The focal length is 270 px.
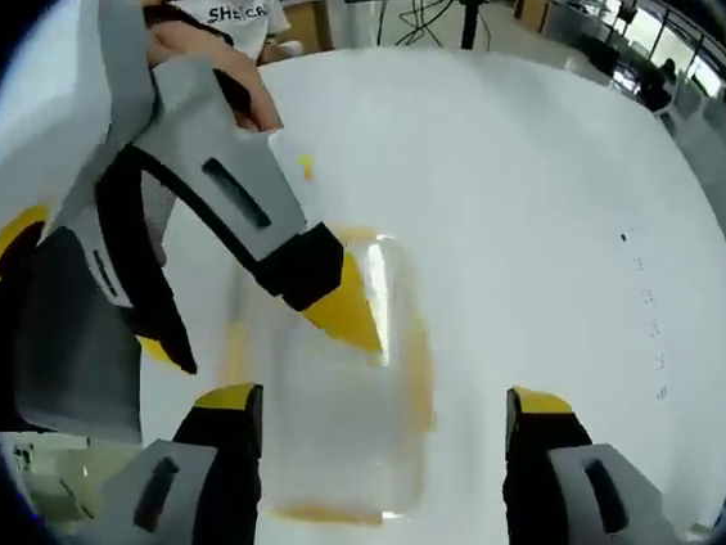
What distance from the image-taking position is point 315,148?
0.307 metres

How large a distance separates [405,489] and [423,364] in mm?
108

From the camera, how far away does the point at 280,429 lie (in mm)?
191

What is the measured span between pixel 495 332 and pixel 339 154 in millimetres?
251

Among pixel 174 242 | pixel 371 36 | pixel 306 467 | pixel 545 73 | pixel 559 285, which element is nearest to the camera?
pixel 306 467

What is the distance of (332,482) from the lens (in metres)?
0.171

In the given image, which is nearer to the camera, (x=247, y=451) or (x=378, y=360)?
(x=247, y=451)

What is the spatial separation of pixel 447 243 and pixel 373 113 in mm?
219

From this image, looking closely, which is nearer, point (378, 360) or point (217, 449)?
point (217, 449)

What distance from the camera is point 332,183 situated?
281 millimetres

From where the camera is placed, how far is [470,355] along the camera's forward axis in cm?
20.2

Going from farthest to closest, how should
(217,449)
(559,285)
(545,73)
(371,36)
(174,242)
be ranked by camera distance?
(371,36) > (545,73) > (174,242) > (559,285) > (217,449)

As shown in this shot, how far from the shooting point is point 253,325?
22.8cm

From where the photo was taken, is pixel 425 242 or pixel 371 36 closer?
pixel 425 242

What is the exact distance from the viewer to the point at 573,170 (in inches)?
10.63

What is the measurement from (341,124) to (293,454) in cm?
37.5

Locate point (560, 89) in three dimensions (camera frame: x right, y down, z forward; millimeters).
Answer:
(415, -393, 364)

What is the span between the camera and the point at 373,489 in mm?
166

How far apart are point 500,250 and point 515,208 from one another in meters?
0.059

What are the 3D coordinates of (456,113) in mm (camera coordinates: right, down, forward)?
(129, -223, 319)

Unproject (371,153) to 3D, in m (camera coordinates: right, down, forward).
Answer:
(0.009, -0.138, 0.295)

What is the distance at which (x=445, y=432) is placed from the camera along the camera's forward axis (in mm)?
180
